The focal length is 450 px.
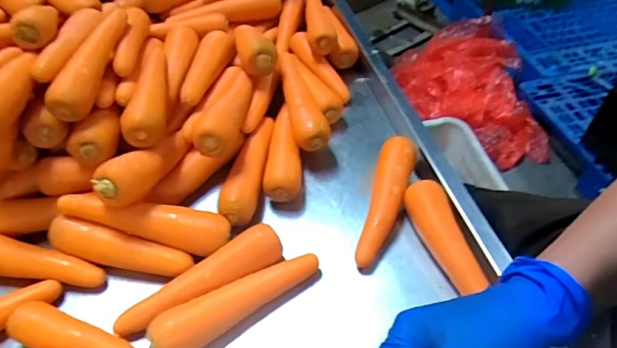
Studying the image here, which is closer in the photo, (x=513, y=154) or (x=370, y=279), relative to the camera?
(x=370, y=279)

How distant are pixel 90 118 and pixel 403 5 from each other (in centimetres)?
199.7

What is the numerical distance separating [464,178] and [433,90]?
1.686 feet

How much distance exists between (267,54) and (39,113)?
29.2cm

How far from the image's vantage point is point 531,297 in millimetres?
274

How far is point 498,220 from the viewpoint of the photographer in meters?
0.57

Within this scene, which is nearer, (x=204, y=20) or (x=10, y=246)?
(x=10, y=246)

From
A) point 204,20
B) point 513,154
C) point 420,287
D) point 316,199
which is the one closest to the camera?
point 420,287

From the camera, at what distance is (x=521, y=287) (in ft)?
0.93

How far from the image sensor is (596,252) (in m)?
0.30

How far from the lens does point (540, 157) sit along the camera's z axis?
5.294ft

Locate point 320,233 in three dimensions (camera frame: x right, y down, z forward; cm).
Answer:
(1.5, 7.4, 55.7)

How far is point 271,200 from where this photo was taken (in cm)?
56.1

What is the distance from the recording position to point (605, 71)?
5.568 ft

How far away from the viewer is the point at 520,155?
1.63 metres

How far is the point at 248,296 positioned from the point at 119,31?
397mm

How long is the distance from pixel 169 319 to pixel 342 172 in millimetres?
290

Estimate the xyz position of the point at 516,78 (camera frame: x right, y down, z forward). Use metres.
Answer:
(0.791, -0.366, 1.725)

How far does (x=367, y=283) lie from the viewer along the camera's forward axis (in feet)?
1.66

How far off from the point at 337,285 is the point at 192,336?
6.55 inches

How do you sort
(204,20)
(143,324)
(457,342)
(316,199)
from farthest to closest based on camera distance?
(204,20), (316,199), (143,324), (457,342)

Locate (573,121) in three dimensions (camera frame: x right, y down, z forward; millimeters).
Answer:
(920, -184, 1582)

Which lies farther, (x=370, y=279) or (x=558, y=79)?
(x=558, y=79)
